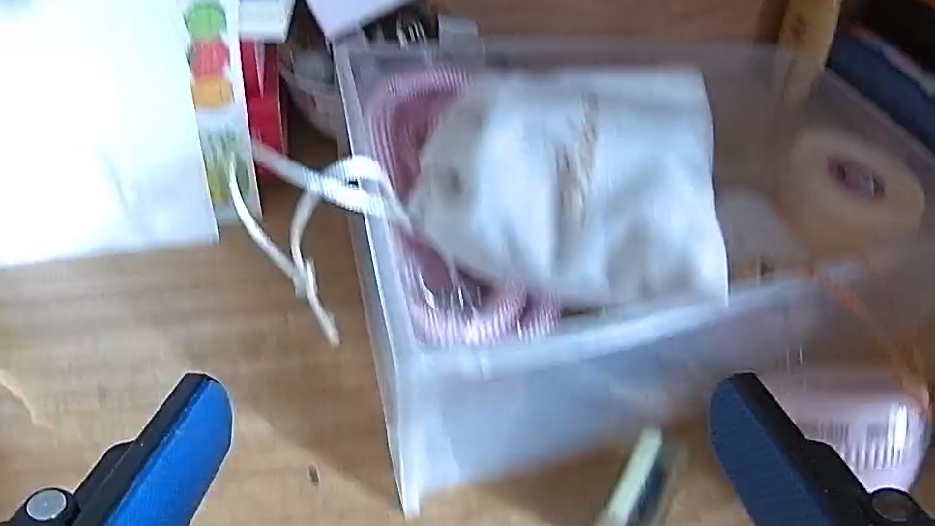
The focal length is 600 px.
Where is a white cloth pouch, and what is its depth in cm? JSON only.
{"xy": [569, 187], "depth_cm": 15.6}
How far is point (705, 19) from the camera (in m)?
0.407
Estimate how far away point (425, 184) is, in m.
0.179
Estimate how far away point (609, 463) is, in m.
0.183
